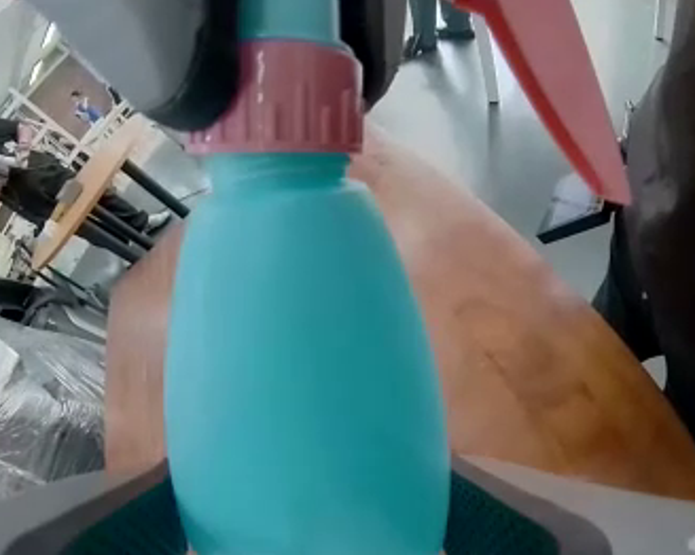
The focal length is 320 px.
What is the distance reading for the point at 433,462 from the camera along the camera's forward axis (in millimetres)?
60

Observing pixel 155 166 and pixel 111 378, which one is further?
pixel 155 166

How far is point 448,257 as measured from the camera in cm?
29.9

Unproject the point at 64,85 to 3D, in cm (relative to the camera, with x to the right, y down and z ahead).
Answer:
(-381.5, -278.5, 312.7)

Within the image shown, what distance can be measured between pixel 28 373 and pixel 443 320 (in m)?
0.696

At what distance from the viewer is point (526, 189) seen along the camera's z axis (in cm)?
115.2

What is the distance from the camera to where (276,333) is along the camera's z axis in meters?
0.050

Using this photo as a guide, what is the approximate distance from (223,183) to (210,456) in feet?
0.166

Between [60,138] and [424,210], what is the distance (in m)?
4.260

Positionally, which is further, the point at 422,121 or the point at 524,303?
the point at 422,121

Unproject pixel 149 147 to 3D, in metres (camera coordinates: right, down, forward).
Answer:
(-2.246, -1.555, 3.184)

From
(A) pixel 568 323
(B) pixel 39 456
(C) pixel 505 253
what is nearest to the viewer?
(A) pixel 568 323

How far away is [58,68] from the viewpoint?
297.6 centimetres

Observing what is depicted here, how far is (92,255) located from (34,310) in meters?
2.041

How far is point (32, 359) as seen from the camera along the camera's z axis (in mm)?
447

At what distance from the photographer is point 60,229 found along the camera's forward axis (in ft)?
3.663

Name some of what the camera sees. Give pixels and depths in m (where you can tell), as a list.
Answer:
- teal spray bottle [306, 388]: 0.050 m
- pink collar [284, 100]

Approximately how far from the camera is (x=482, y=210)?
31.0 cm
